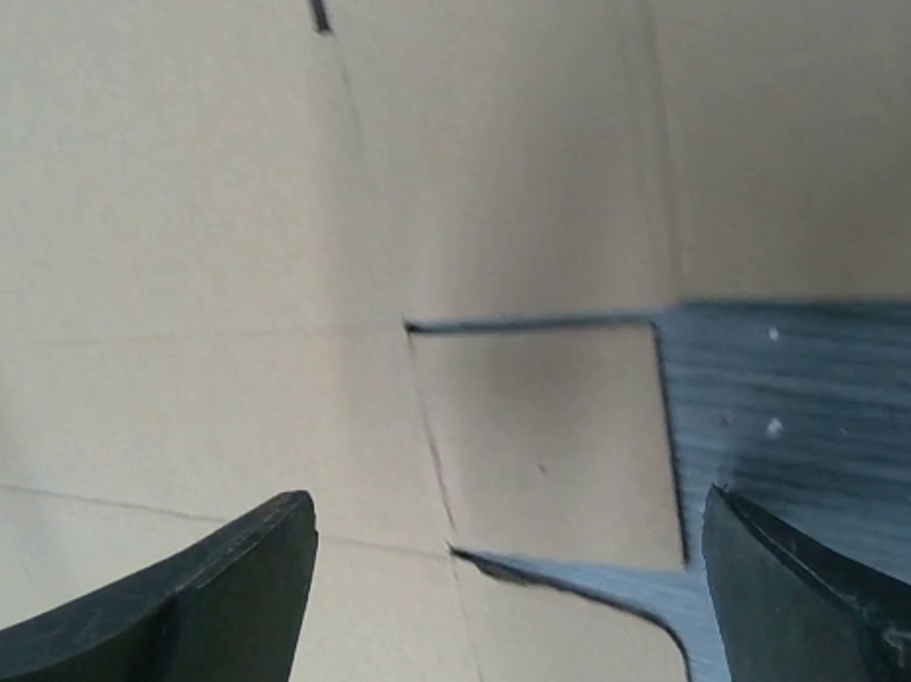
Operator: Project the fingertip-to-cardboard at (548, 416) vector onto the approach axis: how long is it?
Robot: about 2.2 centimeters
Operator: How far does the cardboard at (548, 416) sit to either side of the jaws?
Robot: right: 1.0 centimeters
